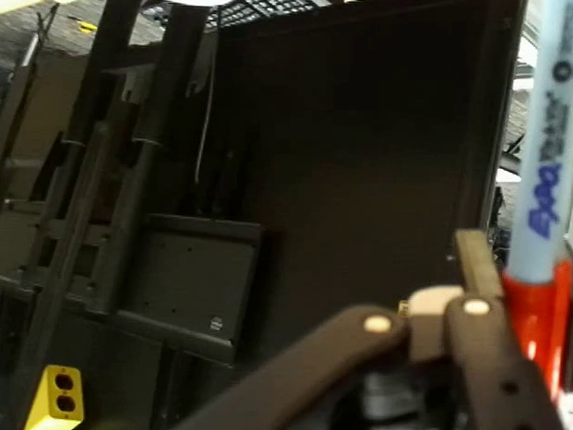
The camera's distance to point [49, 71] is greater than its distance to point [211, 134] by 0.847 metres.
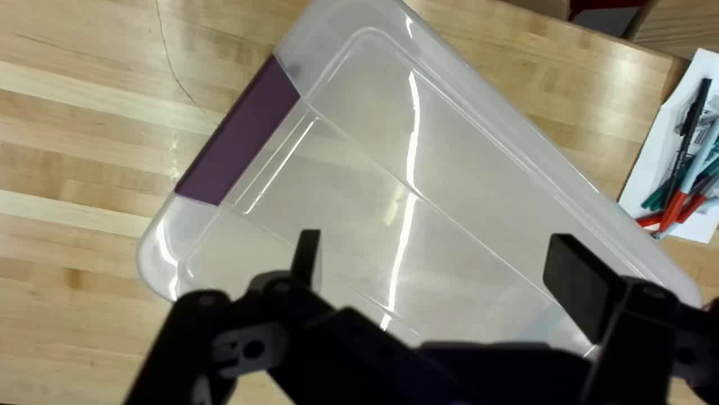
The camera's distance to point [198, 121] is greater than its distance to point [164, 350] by 0.338 metres.
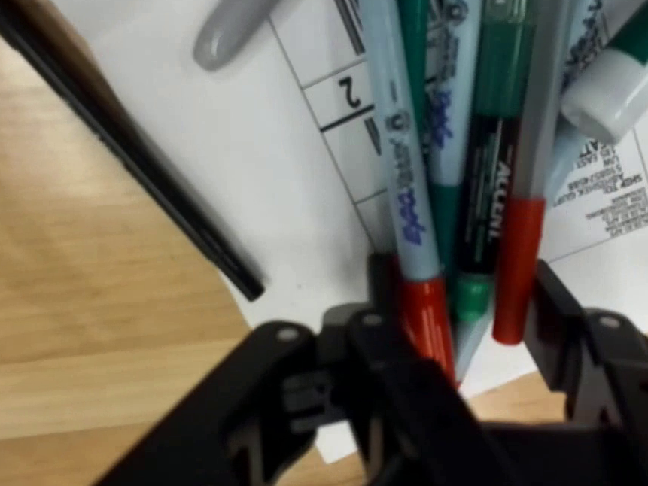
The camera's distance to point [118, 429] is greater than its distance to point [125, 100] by 0.039 metres.
